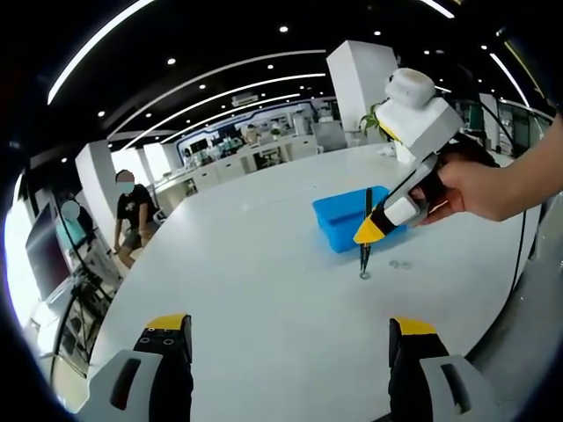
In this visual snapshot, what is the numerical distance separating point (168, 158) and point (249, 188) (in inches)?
210.62

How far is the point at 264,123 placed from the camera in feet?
14.784

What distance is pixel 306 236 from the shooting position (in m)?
0.378

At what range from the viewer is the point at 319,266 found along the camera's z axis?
299 mm

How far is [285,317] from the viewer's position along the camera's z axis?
23.0 cm

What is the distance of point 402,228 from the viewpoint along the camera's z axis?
0.308 m

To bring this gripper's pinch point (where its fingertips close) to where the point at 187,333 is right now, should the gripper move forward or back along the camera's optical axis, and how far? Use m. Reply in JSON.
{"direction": "back", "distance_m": 0.038}

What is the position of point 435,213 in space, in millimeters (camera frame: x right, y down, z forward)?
(154, -16, 157)

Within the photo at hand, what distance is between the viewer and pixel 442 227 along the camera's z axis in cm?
28.6

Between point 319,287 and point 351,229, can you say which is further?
point 351,229

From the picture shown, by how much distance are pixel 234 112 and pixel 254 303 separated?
5.481 meters

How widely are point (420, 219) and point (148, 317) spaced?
0.474 meters

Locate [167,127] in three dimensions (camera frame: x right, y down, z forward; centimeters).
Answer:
(-358.2, -292.8, 390.8)

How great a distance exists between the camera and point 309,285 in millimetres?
270

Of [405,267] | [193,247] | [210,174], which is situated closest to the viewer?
[405,267]

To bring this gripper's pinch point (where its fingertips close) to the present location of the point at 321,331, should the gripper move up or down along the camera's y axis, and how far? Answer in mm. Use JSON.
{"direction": "down", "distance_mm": 68}

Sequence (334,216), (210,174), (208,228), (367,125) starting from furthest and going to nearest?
(210,174) → (367,125) → (208,228) → (334,216)

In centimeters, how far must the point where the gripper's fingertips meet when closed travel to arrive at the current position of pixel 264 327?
13.6

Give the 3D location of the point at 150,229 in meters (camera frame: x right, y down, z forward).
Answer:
(-1.216, 0.015, 1.277)

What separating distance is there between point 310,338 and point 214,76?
426.3 centimetres

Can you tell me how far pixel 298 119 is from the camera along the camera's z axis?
2868 millimetres

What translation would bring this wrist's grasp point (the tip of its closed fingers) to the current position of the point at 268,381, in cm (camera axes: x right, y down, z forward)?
(-2.9, 11.3, 4.0)

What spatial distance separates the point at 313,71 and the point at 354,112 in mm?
2209

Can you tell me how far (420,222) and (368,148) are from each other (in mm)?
1021

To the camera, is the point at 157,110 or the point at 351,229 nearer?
the point at 351,229

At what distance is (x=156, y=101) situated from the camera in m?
2.191

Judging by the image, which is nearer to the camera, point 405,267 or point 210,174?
point 405,267
